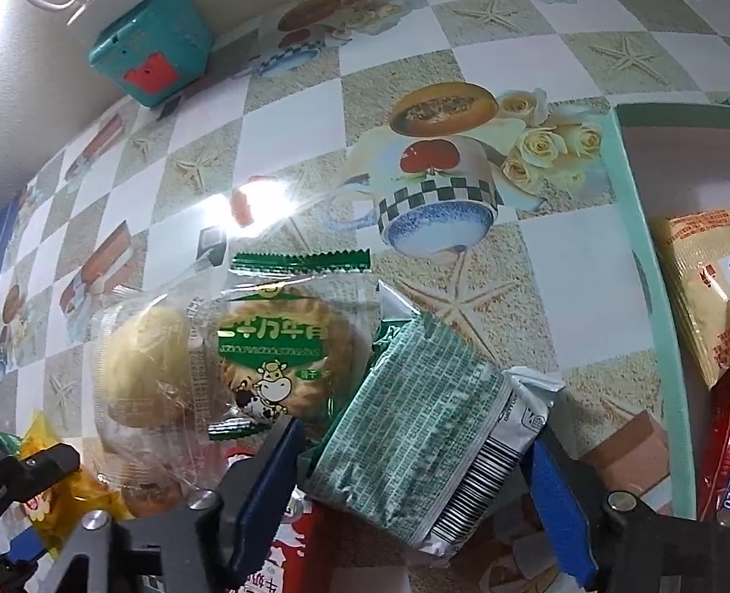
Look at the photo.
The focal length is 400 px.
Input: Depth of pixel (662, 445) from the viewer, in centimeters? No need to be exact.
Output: 10 cm
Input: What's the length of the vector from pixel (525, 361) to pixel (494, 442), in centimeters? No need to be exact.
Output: 4 cm
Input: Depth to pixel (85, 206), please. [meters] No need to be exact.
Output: 0.27 m
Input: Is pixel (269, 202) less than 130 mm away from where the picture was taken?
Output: no
